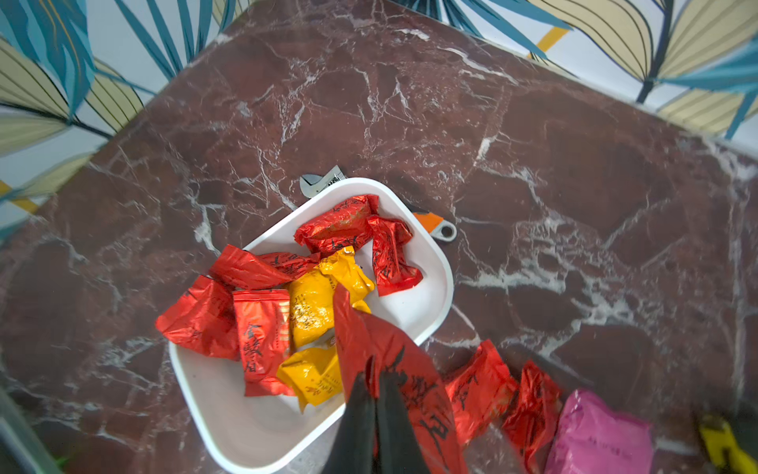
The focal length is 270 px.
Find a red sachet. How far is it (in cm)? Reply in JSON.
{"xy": [198, 324], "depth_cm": 23.1}
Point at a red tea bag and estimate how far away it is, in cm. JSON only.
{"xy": [398, 277], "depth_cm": 28.1}
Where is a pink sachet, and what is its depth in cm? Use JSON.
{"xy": [601, 443], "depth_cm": 22.0}
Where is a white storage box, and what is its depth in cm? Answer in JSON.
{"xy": [256, 431], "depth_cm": 25.2}
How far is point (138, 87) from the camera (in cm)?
44.7
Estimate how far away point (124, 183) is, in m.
0.37
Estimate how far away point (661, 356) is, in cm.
26.8
